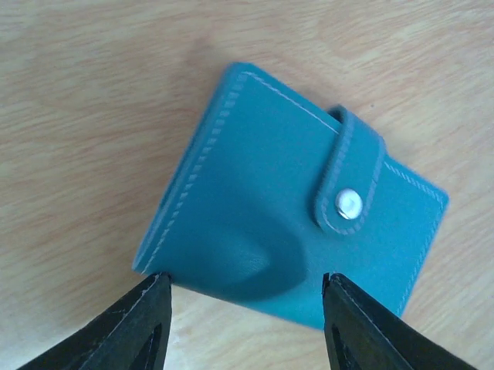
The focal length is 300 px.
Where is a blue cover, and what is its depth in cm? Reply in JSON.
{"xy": [248, 231], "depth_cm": 9.4}
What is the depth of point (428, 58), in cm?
14.7
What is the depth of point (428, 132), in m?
0.151
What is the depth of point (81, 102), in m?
0.093
